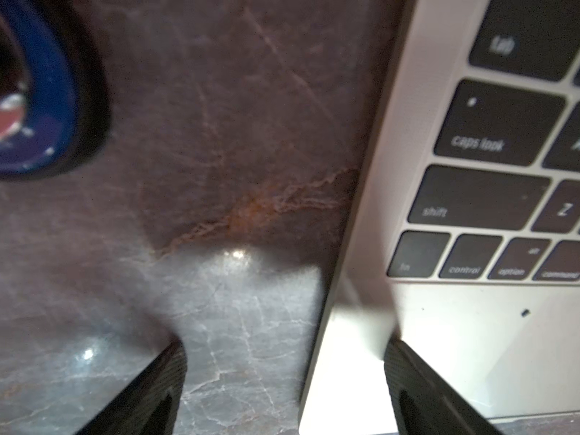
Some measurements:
Pixel (533, 401) has a depth from the camera of 0.134 meters.
The scene depth at pixel (188, 403) is 0.111 meters.
Comparing pixel (294, 359) with pixel (429, 191), the object at greater depth is pixel (294, 359).
